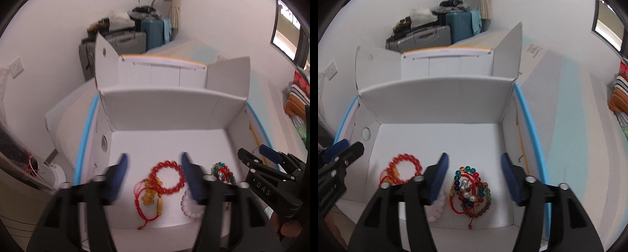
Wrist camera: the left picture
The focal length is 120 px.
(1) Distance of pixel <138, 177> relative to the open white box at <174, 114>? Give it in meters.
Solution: 0.151 m
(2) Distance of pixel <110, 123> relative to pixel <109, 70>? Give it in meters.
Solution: 0.133 m
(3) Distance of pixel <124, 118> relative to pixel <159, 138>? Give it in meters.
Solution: 0.093 m
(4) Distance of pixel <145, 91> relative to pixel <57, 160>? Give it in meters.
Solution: 0.982 m
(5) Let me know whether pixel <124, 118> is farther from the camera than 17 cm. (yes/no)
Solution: yes
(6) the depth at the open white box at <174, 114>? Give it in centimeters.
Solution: 25.0 cm
